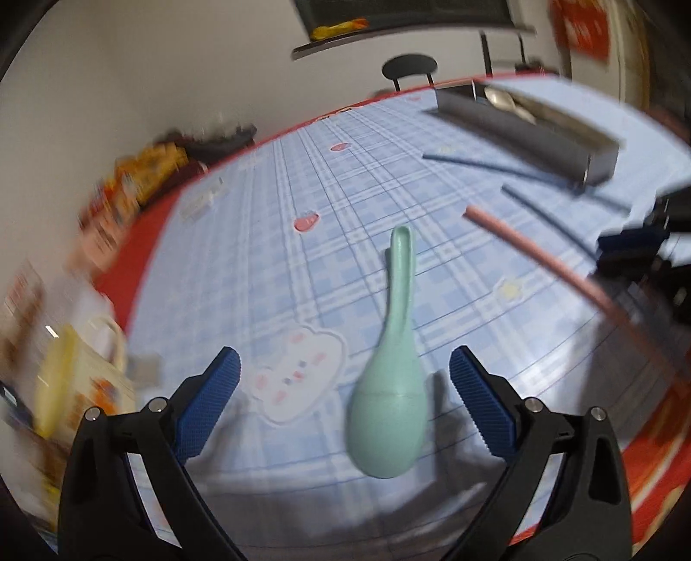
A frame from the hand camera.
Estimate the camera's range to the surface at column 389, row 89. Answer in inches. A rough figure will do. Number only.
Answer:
42
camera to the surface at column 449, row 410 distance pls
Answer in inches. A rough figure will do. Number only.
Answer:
4
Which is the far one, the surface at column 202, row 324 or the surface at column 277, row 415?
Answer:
surface at column 202, row 324
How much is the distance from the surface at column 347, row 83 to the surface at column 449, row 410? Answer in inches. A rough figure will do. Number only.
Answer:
52
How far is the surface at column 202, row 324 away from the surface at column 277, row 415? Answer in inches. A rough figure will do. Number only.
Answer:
4
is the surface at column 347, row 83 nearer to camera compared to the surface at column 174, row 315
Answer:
no
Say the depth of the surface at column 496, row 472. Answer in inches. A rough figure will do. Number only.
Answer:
3
